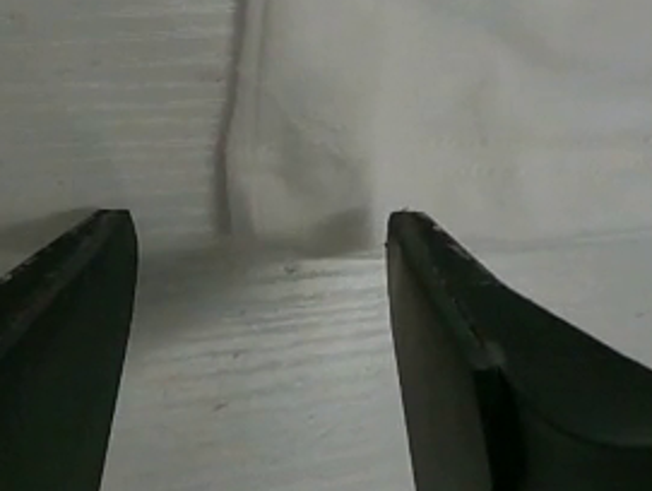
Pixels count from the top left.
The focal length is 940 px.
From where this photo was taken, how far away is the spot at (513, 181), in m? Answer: 0.181 m
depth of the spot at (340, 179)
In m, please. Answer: 0.167 m
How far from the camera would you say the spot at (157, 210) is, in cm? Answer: 15.6 cm
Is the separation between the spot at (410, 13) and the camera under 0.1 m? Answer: no
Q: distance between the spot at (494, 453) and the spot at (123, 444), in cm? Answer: 10.5 cm
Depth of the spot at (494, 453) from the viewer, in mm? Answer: 77 mm
